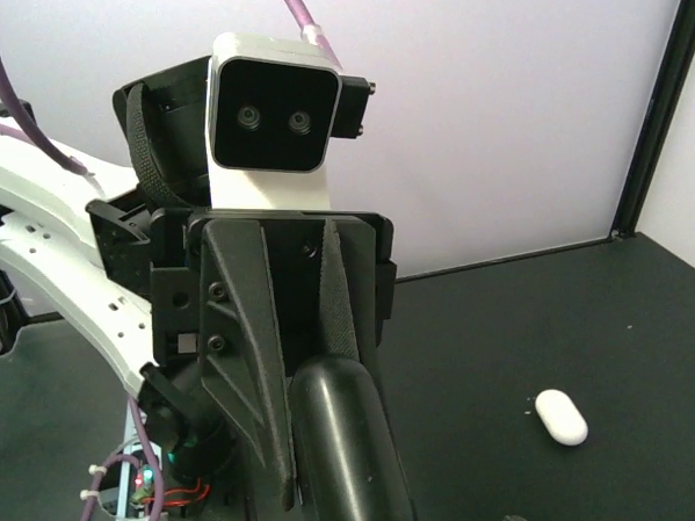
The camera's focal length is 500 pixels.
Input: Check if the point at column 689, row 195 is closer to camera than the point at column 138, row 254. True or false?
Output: False.
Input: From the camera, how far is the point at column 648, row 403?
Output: 0.56 m.
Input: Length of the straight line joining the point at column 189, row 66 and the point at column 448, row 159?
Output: 0.56 m.
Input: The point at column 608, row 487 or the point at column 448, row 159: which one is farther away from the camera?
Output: The point at column 448, row 159.
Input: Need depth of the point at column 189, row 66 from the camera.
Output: 0.24 m.
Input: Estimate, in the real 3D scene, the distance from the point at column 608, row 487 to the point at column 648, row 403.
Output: 0.13 m.
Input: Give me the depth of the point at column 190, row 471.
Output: 0.47 m.
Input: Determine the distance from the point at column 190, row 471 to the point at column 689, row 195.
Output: 0.81 m.
